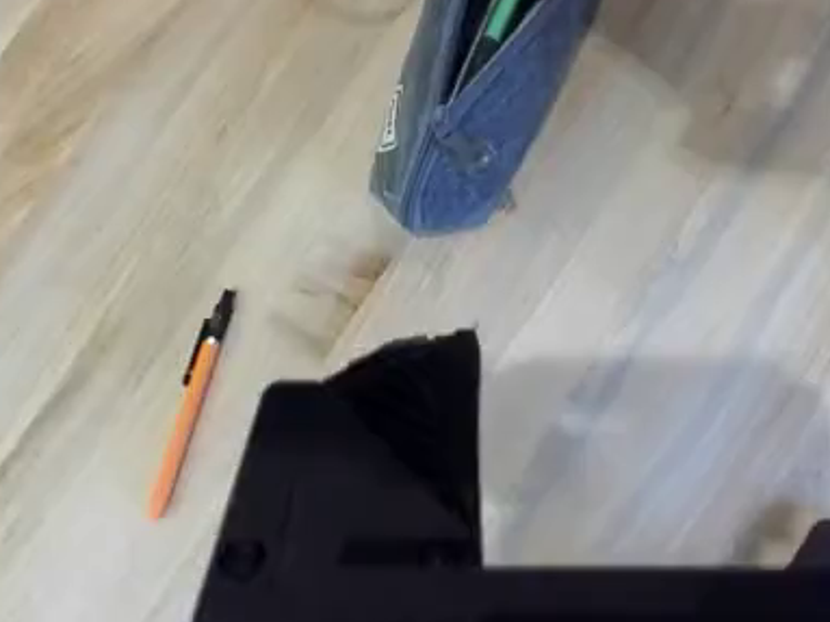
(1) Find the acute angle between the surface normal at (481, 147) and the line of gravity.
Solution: 73°
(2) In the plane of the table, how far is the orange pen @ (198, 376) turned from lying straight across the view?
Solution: 73°
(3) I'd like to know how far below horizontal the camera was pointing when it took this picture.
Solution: 76°
